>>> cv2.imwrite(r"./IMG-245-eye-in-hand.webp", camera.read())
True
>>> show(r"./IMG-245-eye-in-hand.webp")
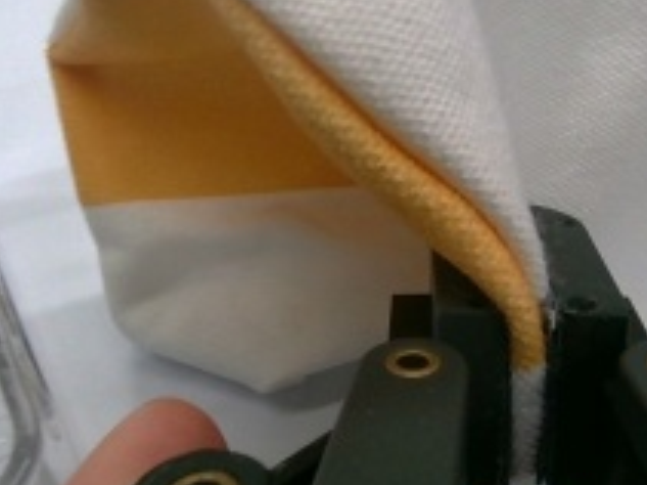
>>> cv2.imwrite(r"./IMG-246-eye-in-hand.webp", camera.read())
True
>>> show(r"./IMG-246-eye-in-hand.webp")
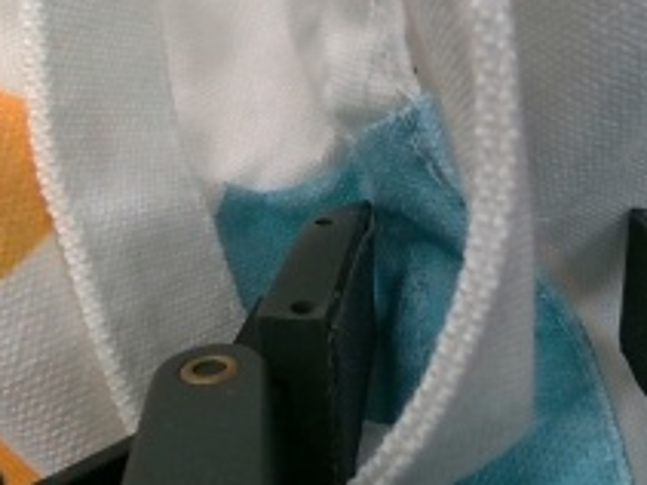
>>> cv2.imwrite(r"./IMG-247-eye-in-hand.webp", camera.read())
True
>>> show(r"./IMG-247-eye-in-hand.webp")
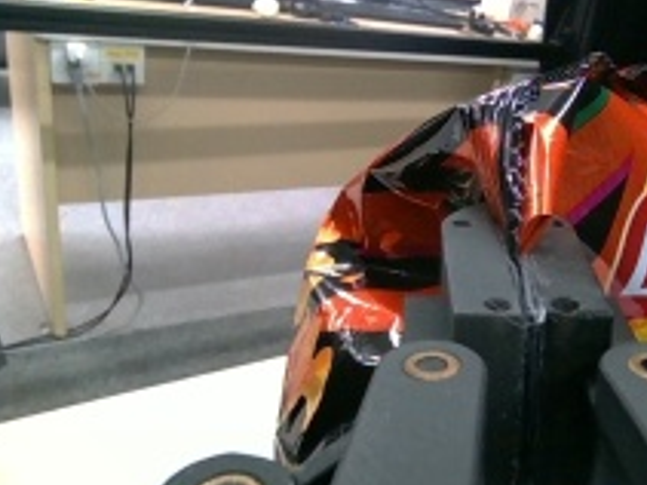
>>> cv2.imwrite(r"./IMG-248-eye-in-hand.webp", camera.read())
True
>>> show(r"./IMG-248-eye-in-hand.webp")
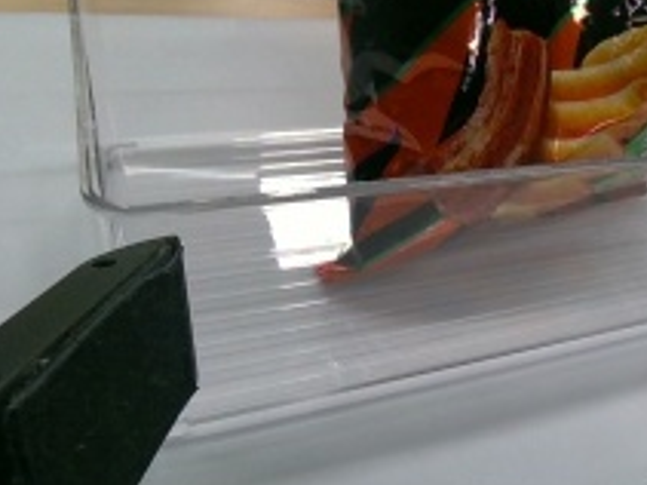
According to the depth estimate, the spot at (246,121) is 33.1 cm from the camera.
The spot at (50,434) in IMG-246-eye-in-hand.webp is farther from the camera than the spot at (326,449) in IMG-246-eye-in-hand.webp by 2.5 cm.
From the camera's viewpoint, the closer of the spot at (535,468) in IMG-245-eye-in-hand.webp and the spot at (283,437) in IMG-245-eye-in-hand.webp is the spot at (535,468) in IMG-245-eye-in-hand.webp.
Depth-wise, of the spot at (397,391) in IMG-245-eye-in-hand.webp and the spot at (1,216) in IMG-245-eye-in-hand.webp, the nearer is the spot at (397,391) in IMG-245-eye-in-hand.webp.
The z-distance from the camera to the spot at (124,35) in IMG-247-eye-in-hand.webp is 105.2 cm.
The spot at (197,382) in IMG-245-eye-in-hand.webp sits 17.2 cm from the camera.
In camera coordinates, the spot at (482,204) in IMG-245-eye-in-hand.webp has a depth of 7.8 cm.
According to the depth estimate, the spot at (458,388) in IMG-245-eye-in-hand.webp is 6.7 cm from the camera.
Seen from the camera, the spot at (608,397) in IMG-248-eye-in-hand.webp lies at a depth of 21.1 cm.
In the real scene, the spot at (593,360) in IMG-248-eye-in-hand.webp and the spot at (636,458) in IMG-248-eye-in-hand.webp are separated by 4.0 cm, point to point.
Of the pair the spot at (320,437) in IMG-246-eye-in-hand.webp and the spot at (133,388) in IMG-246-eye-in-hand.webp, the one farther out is the spot at (133,388) in IMG-246-eye-in-hand.webp.
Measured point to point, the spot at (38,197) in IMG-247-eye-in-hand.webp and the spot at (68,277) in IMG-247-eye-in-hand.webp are 37.8 cm apart.
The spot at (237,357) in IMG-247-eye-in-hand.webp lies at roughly 165.7 cm from the camera.
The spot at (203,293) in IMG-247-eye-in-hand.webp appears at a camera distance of 189.6 cm.
